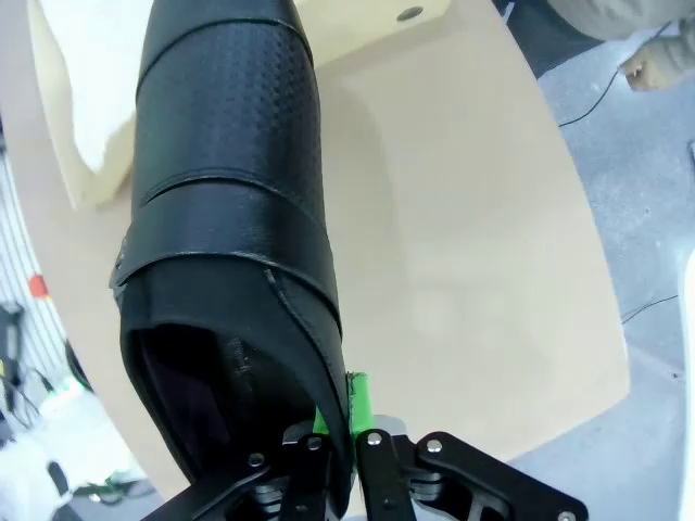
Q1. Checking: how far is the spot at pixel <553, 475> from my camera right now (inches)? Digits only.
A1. 49.9

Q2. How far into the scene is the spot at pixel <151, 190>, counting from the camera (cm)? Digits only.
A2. 10.2

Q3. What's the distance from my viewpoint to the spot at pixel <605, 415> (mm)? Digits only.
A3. 1217

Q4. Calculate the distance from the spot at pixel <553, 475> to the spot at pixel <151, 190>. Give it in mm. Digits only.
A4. 1684

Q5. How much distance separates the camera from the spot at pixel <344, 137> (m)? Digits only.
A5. 0.343

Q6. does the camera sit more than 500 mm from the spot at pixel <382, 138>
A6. No.

